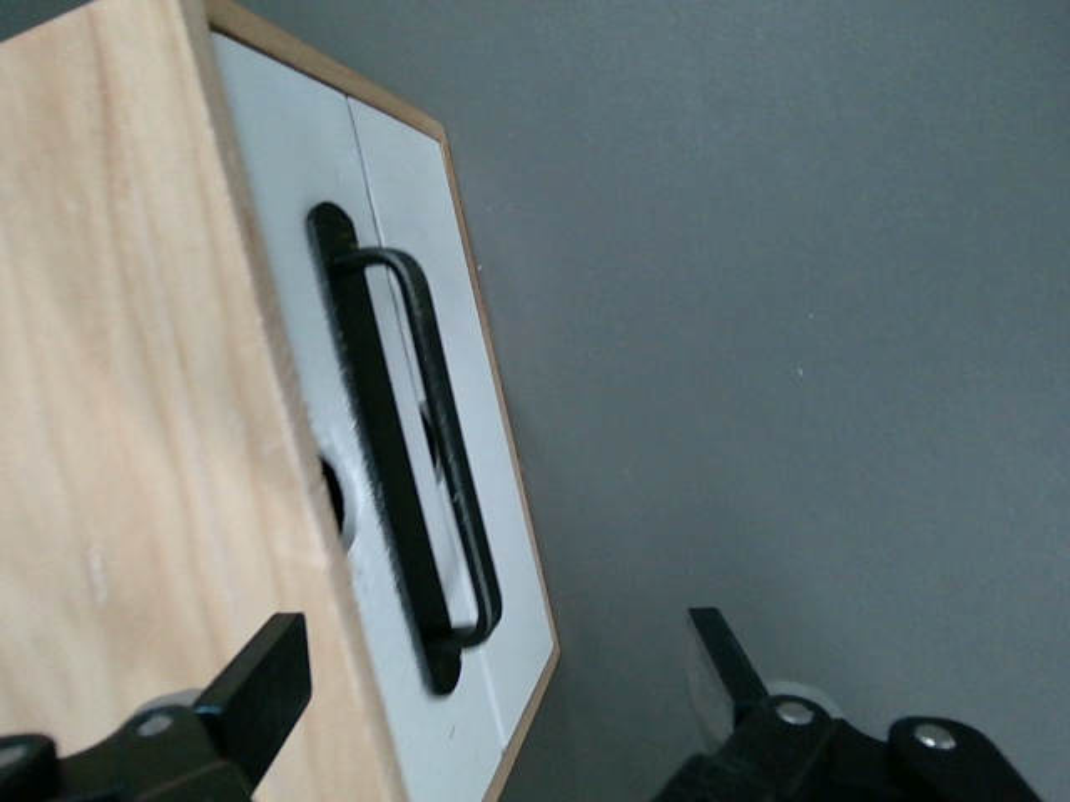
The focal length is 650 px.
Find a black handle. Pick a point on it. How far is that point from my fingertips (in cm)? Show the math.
Where the fingertips would meet: at (499, 653), depth: about 16.4 cm
Black handle: at (346, 263), depth: about 24.9 cm
Ahead = object depth - fingertip depth = 24.9 - 16.4 = 8.5 cm
Right of the fingertips: about -6.4 cm
Down from the fingertips: about -11.8 cm
Distance = sqrt(ahead^2 + right^2 + down^2) = sqrt(8.5^2 + (-6.4)^2 + (-11.8)^2) = 15.9 cm
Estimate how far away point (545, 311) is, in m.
0.400
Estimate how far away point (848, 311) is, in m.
0.357
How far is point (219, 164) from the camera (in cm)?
19.9
